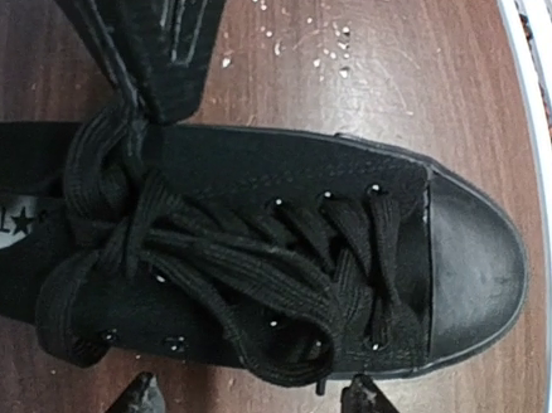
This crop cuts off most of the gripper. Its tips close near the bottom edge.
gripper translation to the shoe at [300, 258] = Right 1.3 centimeters, up 1.9 centimeters, forward 3.2 centimeters
